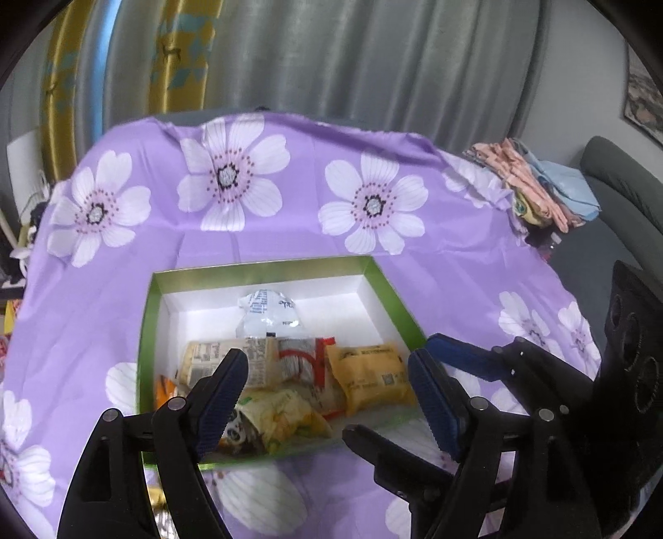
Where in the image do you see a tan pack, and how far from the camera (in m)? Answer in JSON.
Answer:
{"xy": [257, 361], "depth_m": 0.219}

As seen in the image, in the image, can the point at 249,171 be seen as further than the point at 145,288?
Yes

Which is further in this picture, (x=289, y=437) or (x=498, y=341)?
(x=498, y=341)

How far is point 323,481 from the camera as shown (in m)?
0.177

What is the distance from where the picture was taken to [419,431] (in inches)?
8.87

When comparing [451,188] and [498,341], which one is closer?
[498,341]

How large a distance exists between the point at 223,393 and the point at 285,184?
0.422 m

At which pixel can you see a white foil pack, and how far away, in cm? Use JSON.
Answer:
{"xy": [269, 313], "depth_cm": 25.1}

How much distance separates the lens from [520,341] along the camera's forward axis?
0.128m

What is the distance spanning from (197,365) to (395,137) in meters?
0.486

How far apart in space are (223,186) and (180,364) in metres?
0.314

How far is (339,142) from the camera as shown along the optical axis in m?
0.431

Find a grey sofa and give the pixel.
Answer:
(622, 199)

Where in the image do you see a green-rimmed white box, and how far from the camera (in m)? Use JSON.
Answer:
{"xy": [265, 268], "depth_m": 0.274}

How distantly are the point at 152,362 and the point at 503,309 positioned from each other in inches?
20.95

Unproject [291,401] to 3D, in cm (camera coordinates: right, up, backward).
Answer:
(-3.1, -9.8, -19.6)

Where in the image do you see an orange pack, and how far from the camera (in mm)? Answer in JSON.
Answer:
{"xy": [373, 379], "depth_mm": 230}

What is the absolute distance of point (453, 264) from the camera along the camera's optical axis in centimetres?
46.2

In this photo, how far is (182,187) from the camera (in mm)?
380

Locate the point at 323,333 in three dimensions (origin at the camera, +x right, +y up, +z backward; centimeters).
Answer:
(-0.7, -5.9, -30.0)

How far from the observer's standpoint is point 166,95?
49.1cm

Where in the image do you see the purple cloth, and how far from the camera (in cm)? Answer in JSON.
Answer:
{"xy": [290, 232], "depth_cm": 45.9}

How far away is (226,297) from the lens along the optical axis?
283 mm
